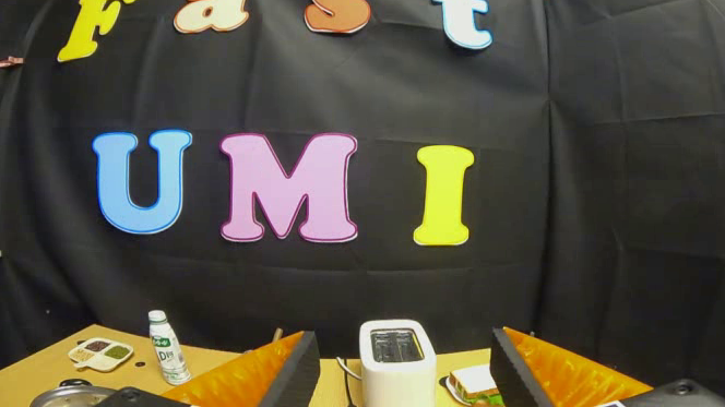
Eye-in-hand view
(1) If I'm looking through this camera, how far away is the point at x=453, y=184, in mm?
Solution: Along the camera's viewing axis, the point at x=453, y=184 is 1016 mm out.
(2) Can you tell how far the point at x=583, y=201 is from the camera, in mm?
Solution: The camera sees the point at x=583, y=201 at a depth of 973 mm.
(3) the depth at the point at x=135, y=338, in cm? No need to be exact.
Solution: The distance from the camera to the point at x=135, y=338 is 78 cm.
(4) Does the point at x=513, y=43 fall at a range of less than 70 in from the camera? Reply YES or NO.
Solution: YES
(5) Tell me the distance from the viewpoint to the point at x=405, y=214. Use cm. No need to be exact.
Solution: The camera is separated from the point at x=405, y=214 by 100 cm.
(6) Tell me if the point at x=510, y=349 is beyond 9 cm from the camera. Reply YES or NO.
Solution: YES
